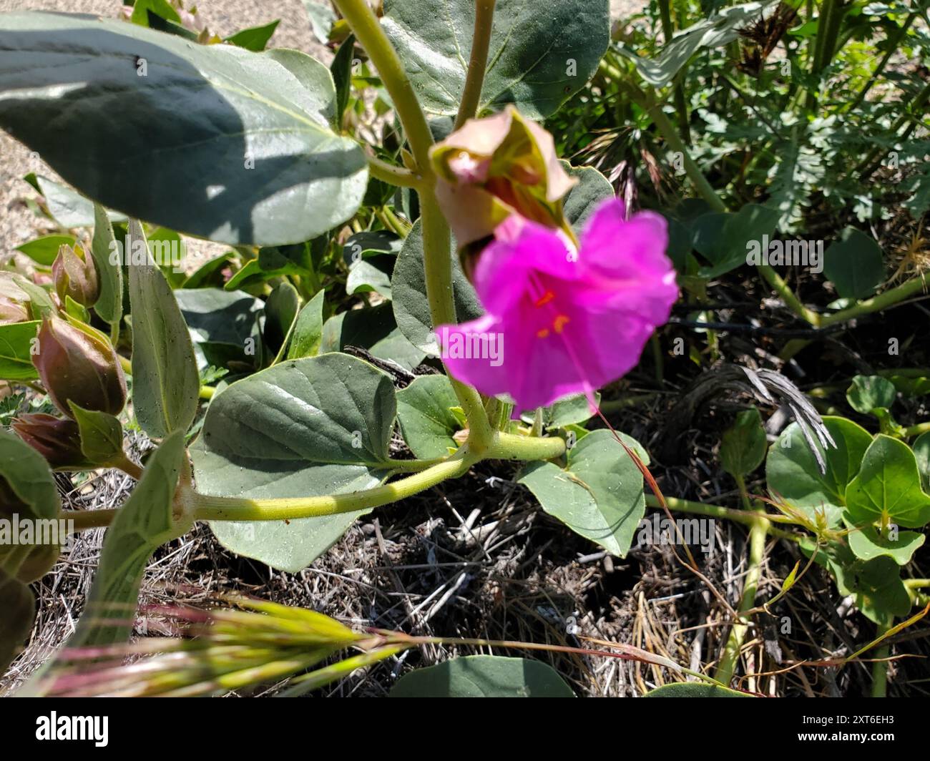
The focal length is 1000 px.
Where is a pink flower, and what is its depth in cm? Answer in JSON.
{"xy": [563, 307], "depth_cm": 18.6}
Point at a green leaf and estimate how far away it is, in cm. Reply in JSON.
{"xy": [296, 450], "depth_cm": 27.3}
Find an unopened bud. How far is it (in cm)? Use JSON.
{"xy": [79, 367], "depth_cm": 24.1}
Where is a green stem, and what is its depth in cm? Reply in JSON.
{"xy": [328, 503], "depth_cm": 23.7}
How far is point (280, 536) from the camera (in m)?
0.262
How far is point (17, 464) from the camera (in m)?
0.204
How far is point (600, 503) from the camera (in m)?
0.285
